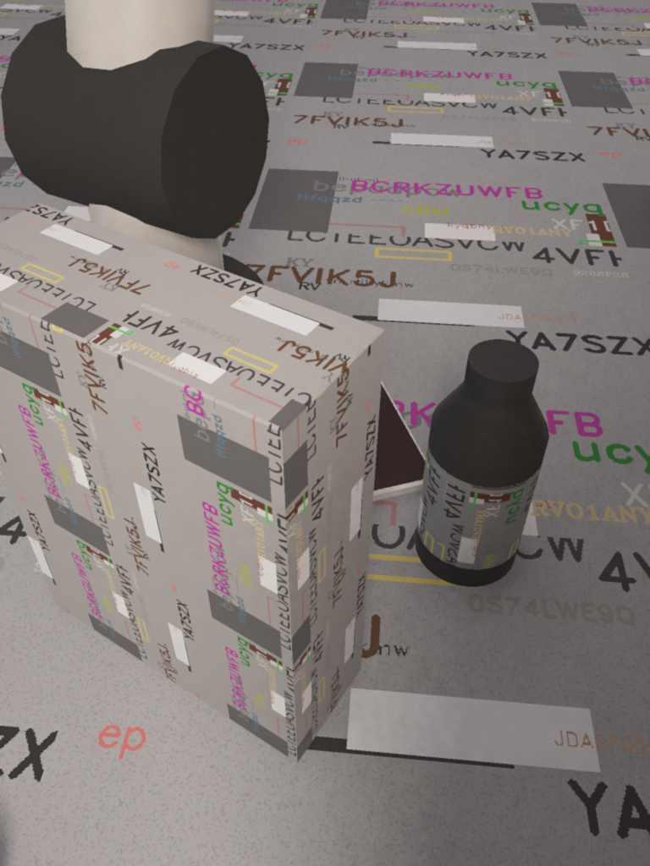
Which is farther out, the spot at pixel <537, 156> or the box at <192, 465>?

the spot at pixel <537, 156>

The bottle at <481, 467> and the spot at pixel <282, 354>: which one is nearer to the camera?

the spot at pixel <282, 354>

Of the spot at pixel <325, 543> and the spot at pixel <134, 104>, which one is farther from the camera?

the spot at pixel <134, 104>

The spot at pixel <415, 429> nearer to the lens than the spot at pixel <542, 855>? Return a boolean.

false

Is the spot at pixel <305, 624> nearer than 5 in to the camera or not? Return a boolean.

false

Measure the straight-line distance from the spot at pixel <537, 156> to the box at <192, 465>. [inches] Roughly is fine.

27 in

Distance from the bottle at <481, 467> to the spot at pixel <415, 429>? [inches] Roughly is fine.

6 in

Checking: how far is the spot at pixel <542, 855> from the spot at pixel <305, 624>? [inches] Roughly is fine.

6 in

